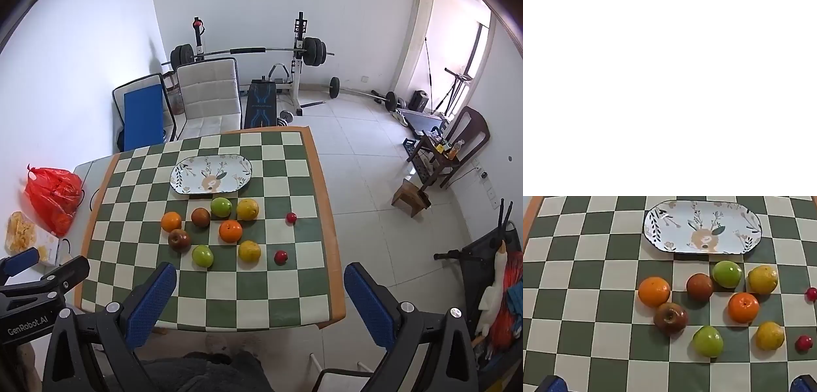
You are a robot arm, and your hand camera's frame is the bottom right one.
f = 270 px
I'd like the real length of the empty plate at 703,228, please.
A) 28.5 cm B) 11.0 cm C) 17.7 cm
A)
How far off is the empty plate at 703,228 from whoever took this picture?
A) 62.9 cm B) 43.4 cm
A)
